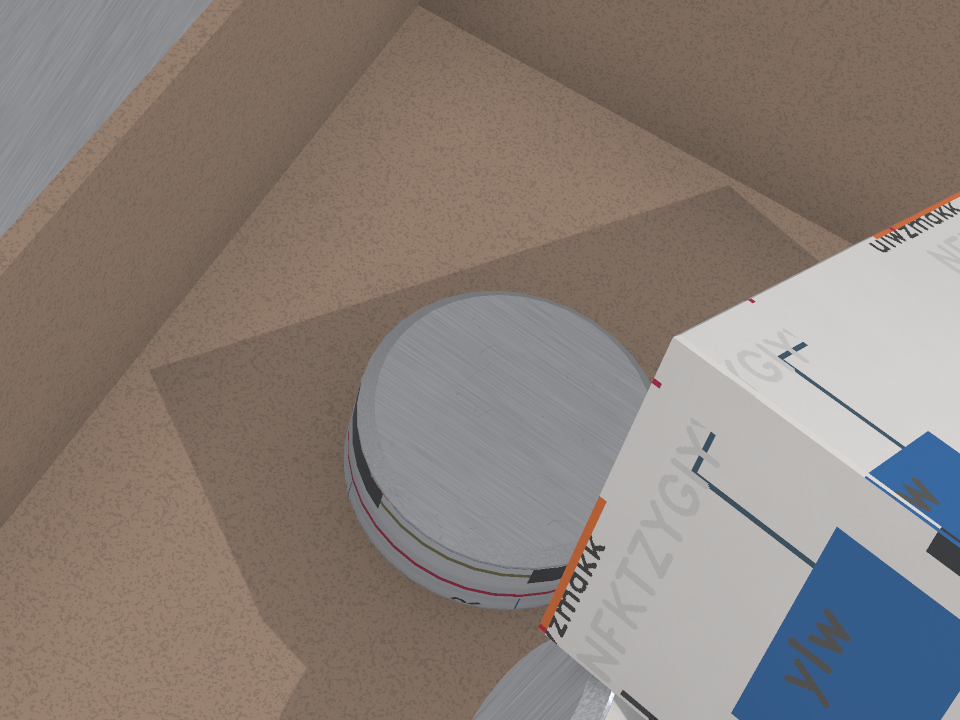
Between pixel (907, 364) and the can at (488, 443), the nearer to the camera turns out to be pixel (907, 364).
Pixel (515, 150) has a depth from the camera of 596 mm.
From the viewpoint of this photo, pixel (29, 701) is 474 mm away.
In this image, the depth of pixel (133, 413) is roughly 522 mm.
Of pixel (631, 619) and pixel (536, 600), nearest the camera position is pixel (631, 619).
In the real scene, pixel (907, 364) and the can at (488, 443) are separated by 148 mm, point to point.
